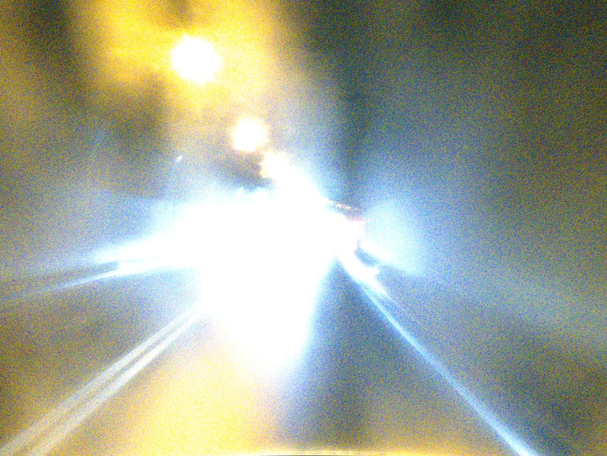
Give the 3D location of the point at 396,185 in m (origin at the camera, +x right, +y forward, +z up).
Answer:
(3.42, 22.59, 1.51)

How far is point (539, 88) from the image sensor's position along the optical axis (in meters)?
8.35

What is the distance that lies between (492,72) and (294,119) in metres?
11.9

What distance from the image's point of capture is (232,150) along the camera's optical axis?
102 ft

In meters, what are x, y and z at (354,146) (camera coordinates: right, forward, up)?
(2.38, 28.41, 3.58)

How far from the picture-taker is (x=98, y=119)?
62.4ft

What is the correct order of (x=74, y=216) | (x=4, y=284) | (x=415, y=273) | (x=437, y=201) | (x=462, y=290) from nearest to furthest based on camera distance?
(x=462, y=290) → (x=4, y=284) → (x=437, y=201) → (x=415, y=273) → (x=74, y=216)

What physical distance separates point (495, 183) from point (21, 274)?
11345 mm

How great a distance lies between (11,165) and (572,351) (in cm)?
1326

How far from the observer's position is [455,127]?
501 inches

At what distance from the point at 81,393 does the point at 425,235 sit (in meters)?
12.7

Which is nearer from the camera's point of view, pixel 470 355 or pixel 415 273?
pixel 470 355

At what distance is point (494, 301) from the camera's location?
33.5 feet

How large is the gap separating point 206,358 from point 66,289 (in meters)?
8.11

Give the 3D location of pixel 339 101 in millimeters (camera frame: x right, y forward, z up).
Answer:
(1064, 18013, 3546)

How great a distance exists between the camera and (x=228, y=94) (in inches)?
680

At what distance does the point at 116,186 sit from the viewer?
2281 cm

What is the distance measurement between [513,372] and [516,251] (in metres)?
3.97

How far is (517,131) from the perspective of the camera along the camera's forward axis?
368 inches

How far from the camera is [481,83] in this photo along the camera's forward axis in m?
10.6

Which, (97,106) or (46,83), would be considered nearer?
(46,83)

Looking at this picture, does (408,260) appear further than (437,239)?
Yes

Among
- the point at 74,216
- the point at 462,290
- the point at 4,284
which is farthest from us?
the point at 74,216
